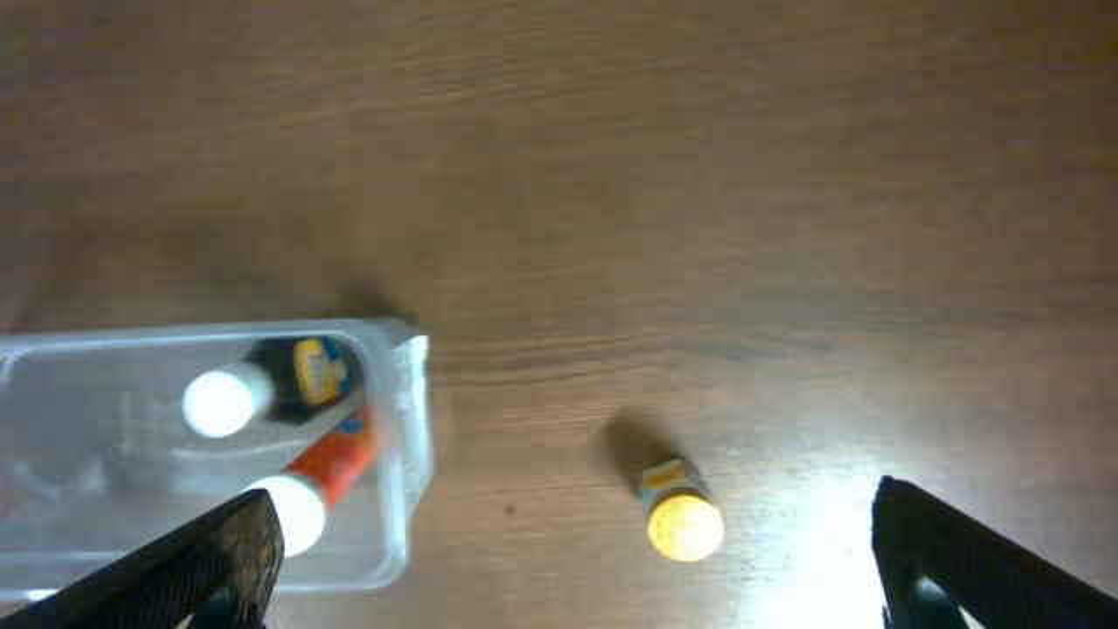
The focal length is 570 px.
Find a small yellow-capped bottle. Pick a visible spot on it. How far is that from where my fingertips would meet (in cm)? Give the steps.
Where the fingertips would meet: at (553, 521), depth ≈ 9.5 cm
Small yellow-capped bottle: at (685, 516), depth ≈ 30.9 cm
Forward = object depth - fingertip depth = 30.9 - 9.5 = 21.4 cm
Right of the fingertips ≈ 7.2 cm
Down from the fingertips ≈ 7.6 cm
Total distance = √(forward² + right² + down²) = √(21.4² + 7.2² + 7.6²) = 23.8 cm
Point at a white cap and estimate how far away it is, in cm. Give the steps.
Location: (231, 393)
Edges: (213, 370), (241, 427)
Size in the image = √((241 - 213)² + (427 - 370)²) = 64 px
True size ≈ 2.8 cm
Depth = focal length · true size / size in the image = 570 · 2.8 / 64 = 24.9 cm
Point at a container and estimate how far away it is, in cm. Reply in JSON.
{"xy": [110, 470], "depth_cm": 38.2}
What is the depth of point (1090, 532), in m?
0.350
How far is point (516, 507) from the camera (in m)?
0.369
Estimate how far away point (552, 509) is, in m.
0.368
